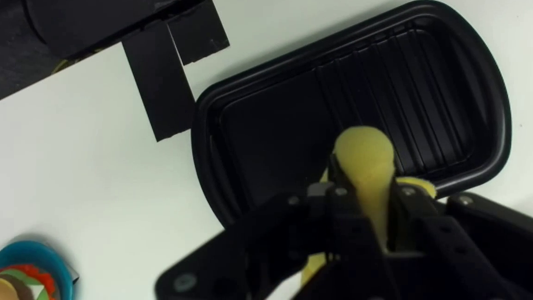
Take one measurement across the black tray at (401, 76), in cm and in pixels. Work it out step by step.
True span ≈ 25.2 cm
Opposite edges: (201, 184), (499, 72)
Span in the image = √((499 − 201)² + (184 − 72)²) = 318 px
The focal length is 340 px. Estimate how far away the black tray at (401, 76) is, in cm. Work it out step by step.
Depth = focal length × true span / span in the image = 340 × 25.2 / 318 = 26.9 cm
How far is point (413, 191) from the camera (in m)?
0.127
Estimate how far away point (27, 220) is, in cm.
34.3
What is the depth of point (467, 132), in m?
0.285
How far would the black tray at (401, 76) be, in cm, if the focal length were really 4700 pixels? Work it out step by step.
Depth = focal length × true span / span in the image = 4700 × 25.2 / 318 = 372.5 cm
